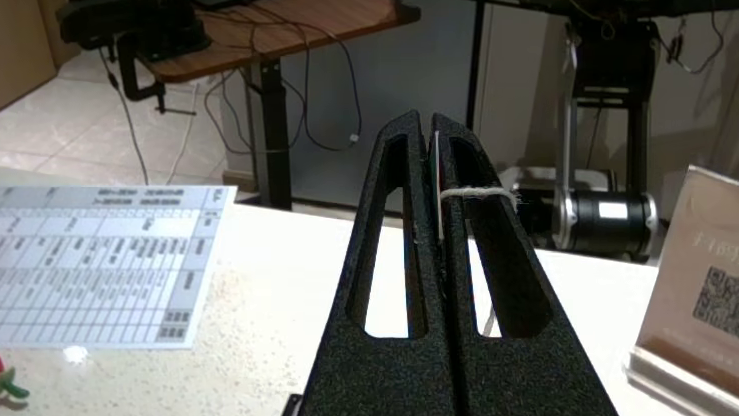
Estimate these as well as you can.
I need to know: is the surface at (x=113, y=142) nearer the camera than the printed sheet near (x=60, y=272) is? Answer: nope
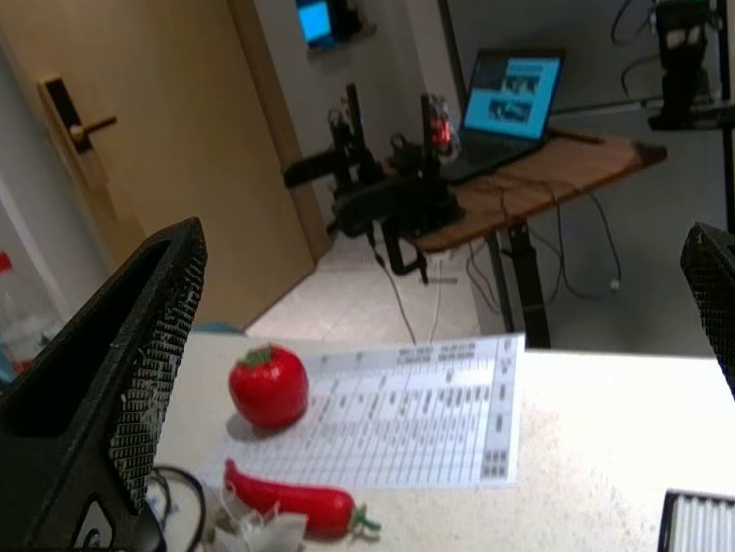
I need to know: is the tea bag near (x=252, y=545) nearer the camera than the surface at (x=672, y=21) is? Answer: yep
